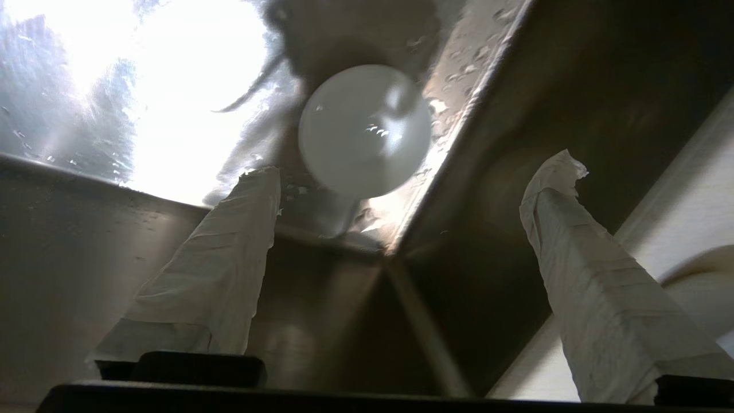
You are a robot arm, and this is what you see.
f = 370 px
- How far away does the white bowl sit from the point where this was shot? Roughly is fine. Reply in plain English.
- 0.36m from the camera.
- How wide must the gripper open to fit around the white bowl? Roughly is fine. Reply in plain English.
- It's about 0.13m across.
